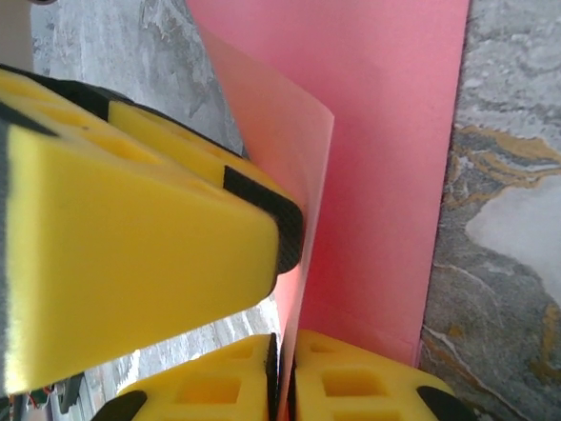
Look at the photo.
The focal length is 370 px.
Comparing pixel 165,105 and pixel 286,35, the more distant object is pixel 165,105.
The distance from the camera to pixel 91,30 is 0.298 m.
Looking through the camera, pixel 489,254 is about 0.067 m away.
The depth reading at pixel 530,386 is 0.062 m.
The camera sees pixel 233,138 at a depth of 0.133 m.
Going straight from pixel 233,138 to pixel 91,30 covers 0.247 m.
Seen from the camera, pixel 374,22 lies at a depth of 0.086 m.
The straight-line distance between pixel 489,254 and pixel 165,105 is 0.159 m.
